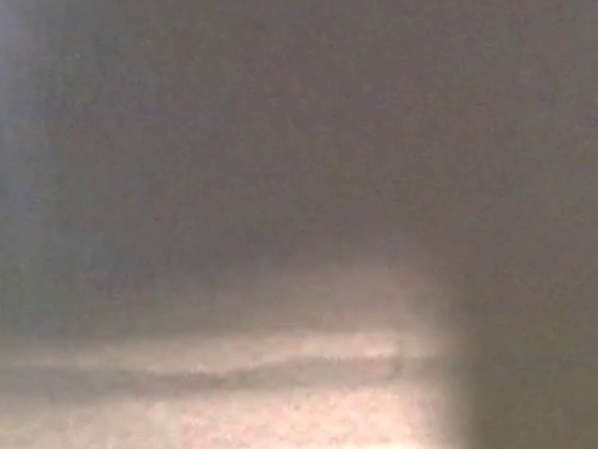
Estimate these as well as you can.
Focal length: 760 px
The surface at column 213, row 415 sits 0.055 meters from the camera.
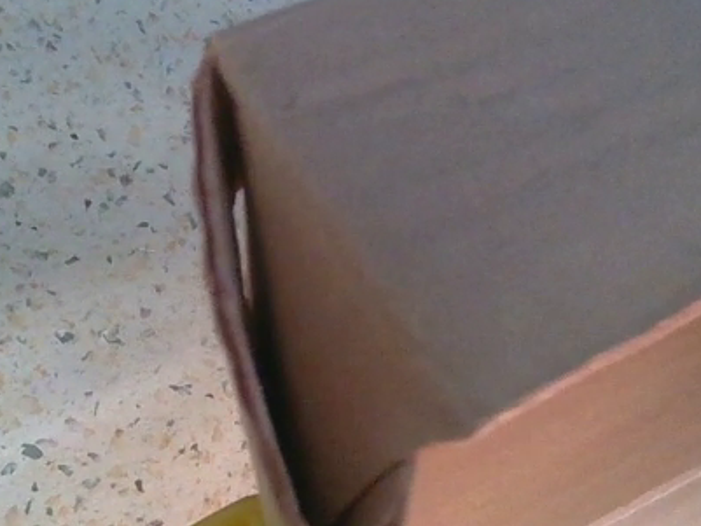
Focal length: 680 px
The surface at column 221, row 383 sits 0.182 meters from the camera.
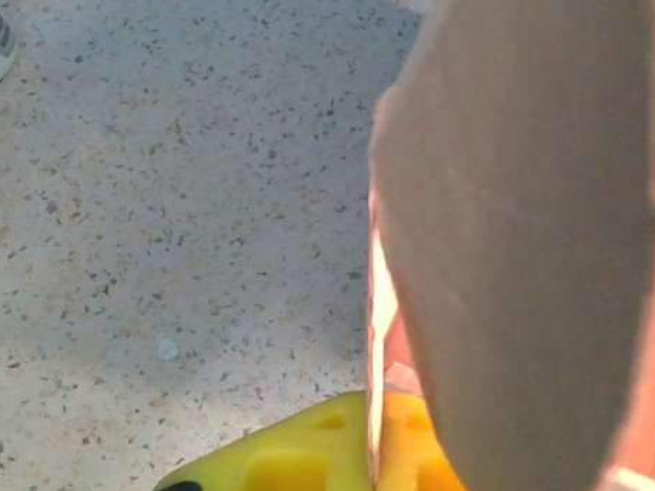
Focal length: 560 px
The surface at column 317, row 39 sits 0.232 meters from the camera.
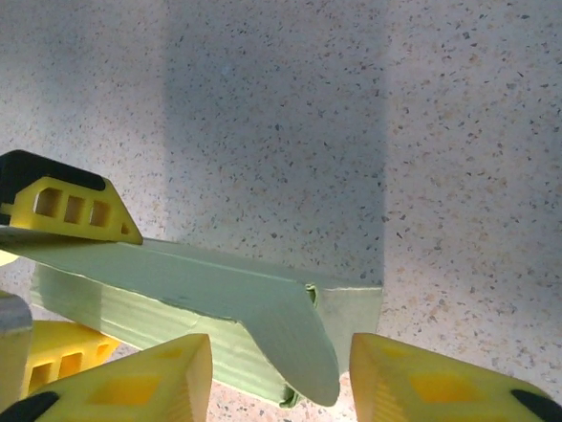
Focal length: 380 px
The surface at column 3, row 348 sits 0.071 meters from the camera.
